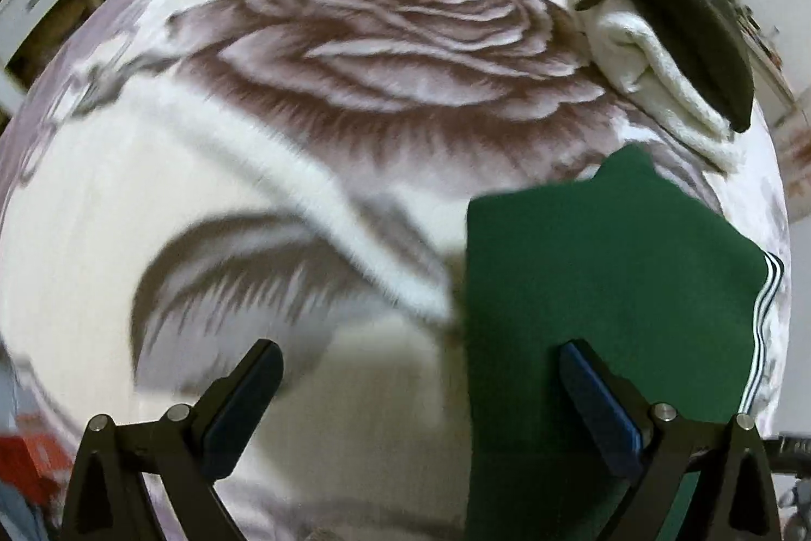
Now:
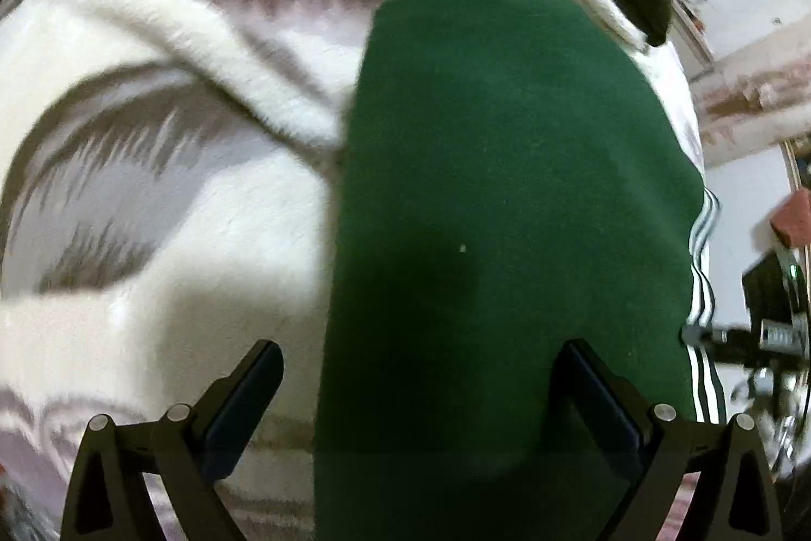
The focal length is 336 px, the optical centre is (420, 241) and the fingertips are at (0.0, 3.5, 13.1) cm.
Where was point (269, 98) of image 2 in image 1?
[387, 274]
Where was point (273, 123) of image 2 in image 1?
[391, 295]
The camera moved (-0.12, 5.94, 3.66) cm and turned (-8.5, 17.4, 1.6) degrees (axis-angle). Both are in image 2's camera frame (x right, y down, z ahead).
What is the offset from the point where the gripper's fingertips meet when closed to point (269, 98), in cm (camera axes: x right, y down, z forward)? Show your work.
In image 1: (387, 274)
Lens distortion: too large to triangulate
Estimated depth ≈ 13.7 cm
Right of the camera ≈ -7.1 cm
Down from the camera ≈ -6.8 cm
From the fingertips = (right, down, depth) − fingertips = (-7.1, -6.8, 13.7) − (0.0, 3.5, 13.1) = (-7.1, -10.3, 0.6) cm
If I closed now, would that point be between the fingertips? no
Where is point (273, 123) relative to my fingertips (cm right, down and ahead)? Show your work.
In image 1: (391, 295)
Lens distortion: too large to triangulate
Estimated depth ≈ 14.3 cm
Right of the camera ≈ -7.0 cm
Down from the camera ≈ -5.7 cm
From the fingertips = (right, down, depth) − fingertips = (-7.0, -5.7, 14.3) − (0.0, 3.5, 13.1) = (-7.0, -9.2, 1.2) cm
If I closed now, would that point be between the fingertips? no
